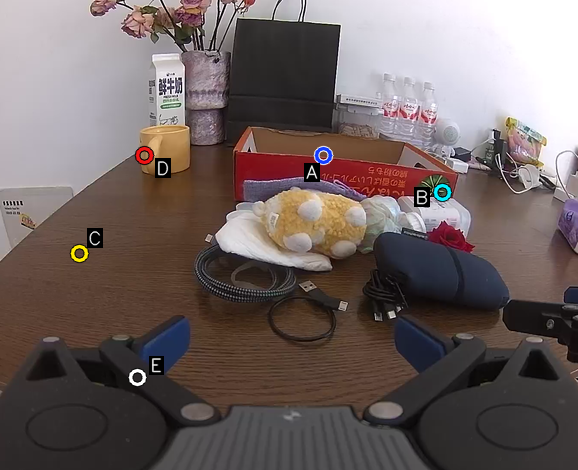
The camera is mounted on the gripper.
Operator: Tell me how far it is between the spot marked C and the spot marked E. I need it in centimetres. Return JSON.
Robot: {"estimate_cm": 30}
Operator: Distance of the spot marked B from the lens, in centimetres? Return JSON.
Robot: {"estimate_cm": 44}
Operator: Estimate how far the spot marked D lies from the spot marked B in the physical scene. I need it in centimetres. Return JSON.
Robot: {"estimate_cm": 50}
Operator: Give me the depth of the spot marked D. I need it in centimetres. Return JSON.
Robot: {"estimate_cm": 52}
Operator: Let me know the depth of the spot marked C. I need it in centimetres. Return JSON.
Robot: {"estimate_cm": 29}
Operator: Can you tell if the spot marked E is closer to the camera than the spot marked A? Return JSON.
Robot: {"estimate": true}
